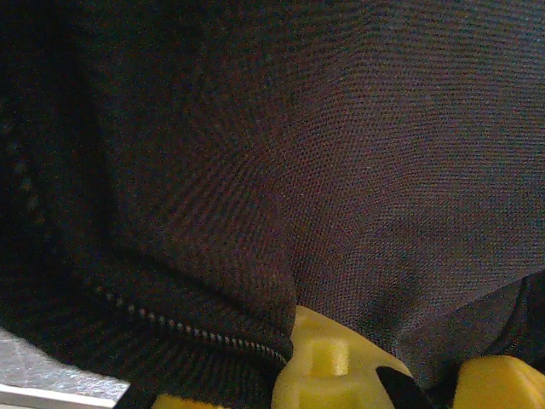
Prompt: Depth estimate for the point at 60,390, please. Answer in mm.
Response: 207 mm

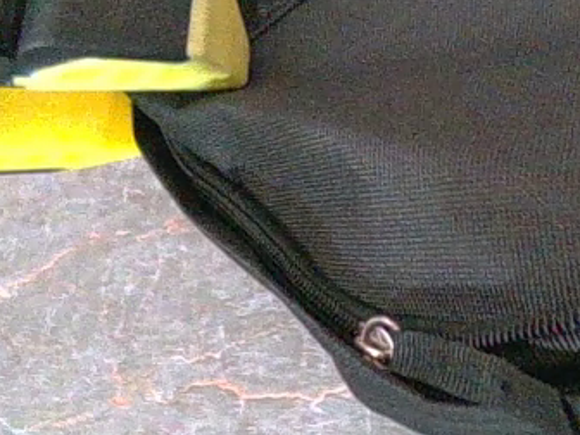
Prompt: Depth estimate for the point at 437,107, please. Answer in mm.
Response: 164 mm

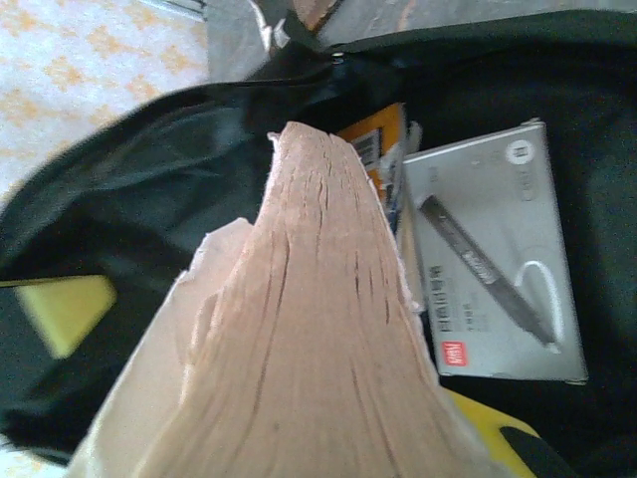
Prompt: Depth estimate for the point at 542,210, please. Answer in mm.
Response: 222 mm

